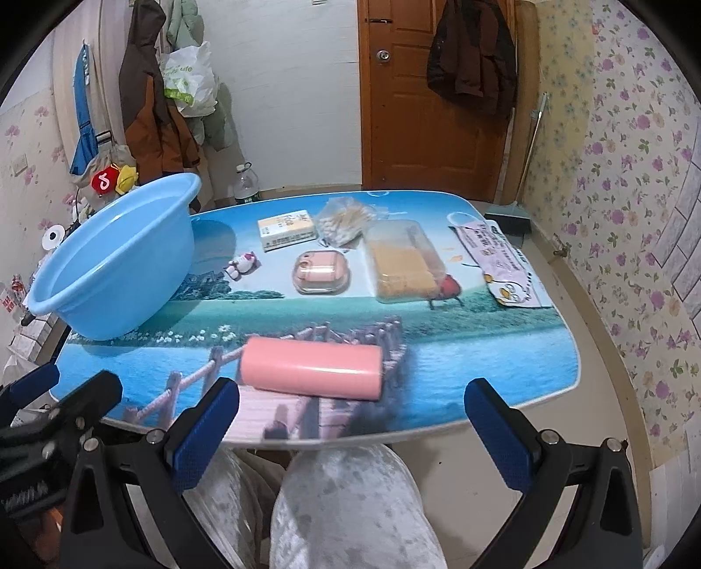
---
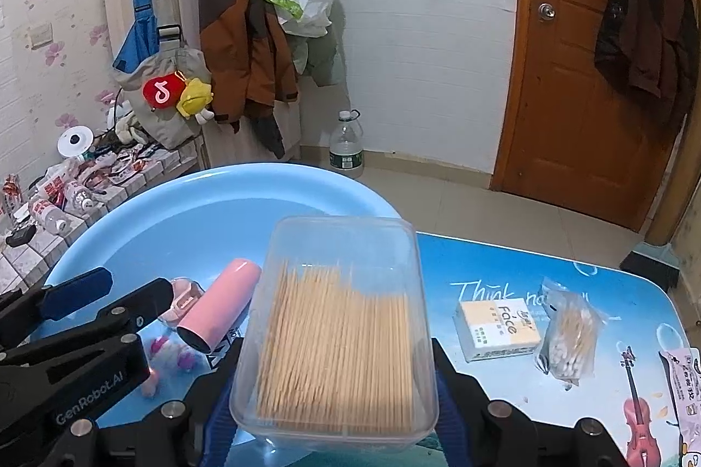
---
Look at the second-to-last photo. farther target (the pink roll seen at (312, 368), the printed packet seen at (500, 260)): printed packet
